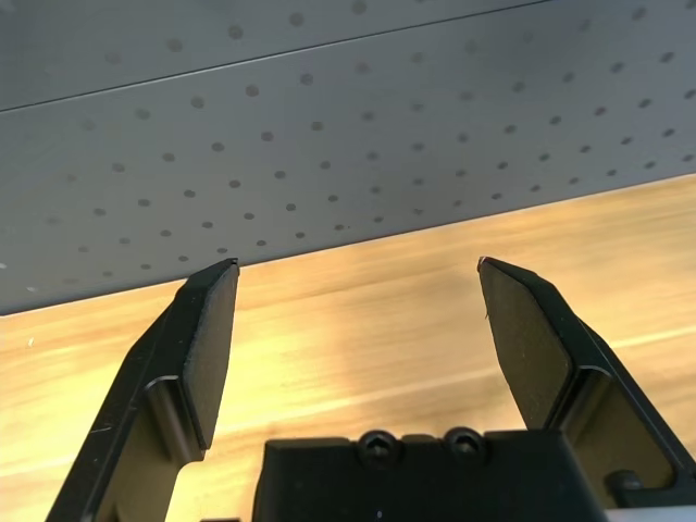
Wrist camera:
Could you figure out which of pixel (474, 300) and pixel (544, 290) is farther away? -> pixel (474, 300)
Estimate depth: pixel (90, 450). -> 6 cm
I want the one farther from the camera, pixel (579, 340) or pixel (434, 452). -> pixel (579, 340)
i need the depth for pixel (459, 448) -> 6 cm
I'd like to know the distance between pixel (544, 290) and pixel (90, 450). -> 10 cm
Does pixel (183, 414) fall at a range of less than 20 cm from the camera? Answer yes or no. -> yes
